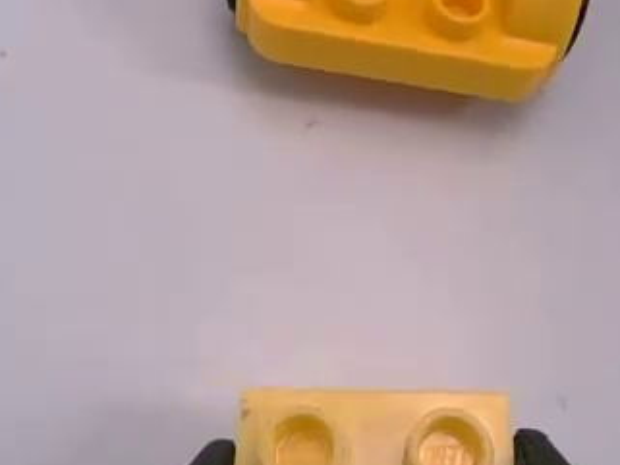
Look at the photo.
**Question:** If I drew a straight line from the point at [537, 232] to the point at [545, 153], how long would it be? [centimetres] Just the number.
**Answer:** 1.7

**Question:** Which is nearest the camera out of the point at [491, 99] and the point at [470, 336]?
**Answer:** point at [470, 336]

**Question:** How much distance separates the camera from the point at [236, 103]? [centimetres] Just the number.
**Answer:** 13.5

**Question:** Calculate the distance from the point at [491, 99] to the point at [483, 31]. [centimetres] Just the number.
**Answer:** 2.2

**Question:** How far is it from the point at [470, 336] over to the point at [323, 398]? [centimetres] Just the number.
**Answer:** 3.8

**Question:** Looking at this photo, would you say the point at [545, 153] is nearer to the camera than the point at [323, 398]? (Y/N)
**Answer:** N

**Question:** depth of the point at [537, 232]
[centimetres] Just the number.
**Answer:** 12.9

